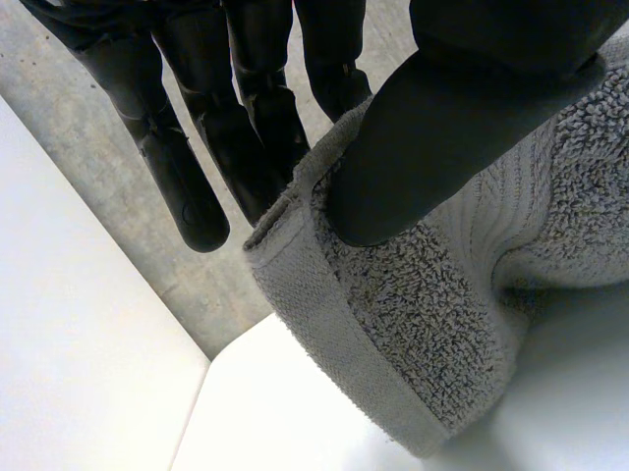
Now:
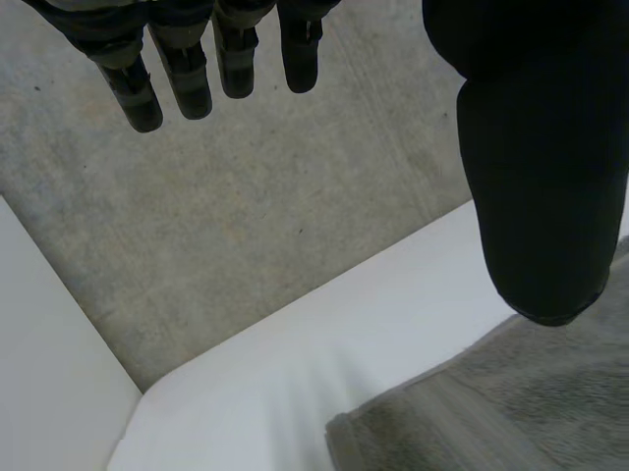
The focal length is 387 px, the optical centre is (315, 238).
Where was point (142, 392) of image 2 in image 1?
[210, 360]
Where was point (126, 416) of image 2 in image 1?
[200, 378]
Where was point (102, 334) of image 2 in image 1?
[169, 308]
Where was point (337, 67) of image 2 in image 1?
[363, 31]
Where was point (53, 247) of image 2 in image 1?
[119, 230]
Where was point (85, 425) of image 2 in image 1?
[168, 380]
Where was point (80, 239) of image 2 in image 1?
[141, 221]
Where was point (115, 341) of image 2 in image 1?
[181, 314]
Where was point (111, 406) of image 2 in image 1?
[186, 368]
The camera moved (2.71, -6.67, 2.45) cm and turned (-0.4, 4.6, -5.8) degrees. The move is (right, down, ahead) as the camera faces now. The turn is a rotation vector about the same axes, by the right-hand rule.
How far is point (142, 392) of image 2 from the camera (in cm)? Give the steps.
In image 1: (210, 360)
Lens distortion: small
With the camera's turn undone = (210, 360) rotated by (0.4, -4.6, 5.8) degrees = (164, 347)
Disparity in y = 347 - 392 = -45 px
Pixels from centre = 347 - 238 = 109 px
Depth = (focal length * move down - pixels from centre * move ahead) / disparity = (387 * (-6.67) - 109 * 2.45) / (-45) = (-2581.29 - 267.05) / (-45) = -2848.34 / (-45) = 63.3 cm
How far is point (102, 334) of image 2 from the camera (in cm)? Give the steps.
In image 1: (169, 308)
Lens distortion: small
With the camera's turn undone = (169, 308) rotated by (0.4, -4.6, 5.8) degrees = (126, 290)
Disparity in y = 290 - 334 = -44 px
Pixels from centre = 290 - 238 = 52 px
Depth = (focal length * move down - pixels from centre * move ahead) / disparity = (387 * (-6.67) - 52 * 2.45) / (-44) = (-2581.29 - 127.4) / (-44) = -2708.69 / (-44) = 61.6 cm
